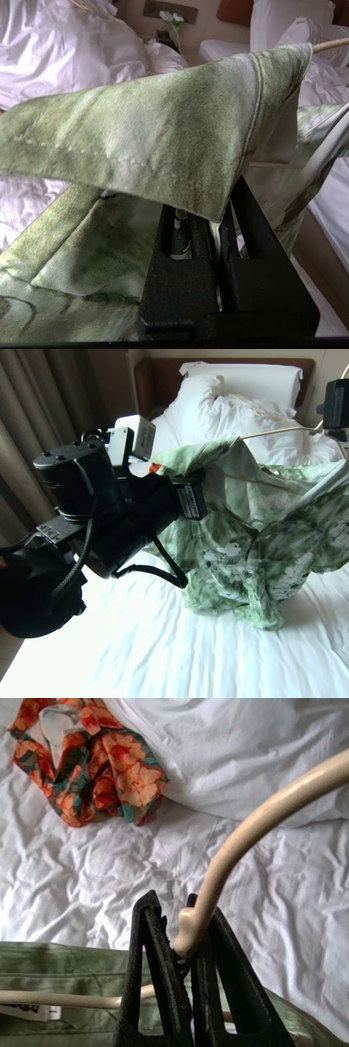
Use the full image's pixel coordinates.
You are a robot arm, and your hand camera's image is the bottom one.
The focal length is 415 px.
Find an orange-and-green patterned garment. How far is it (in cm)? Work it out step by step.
Location: (88, 761)
Opposite edges: (43, 792), (122, 725)
Size in the image = √((122 − 43)² + (792 − 725)²) = 104 px
Physical size ≈ 22.5 cm
Distance = focal length × physical size ÷ size in the image = 415 × 22.5 ÷ 104 = 89.8 cm
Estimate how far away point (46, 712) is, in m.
0.948
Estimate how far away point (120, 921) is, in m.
0.794
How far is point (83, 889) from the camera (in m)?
0.828
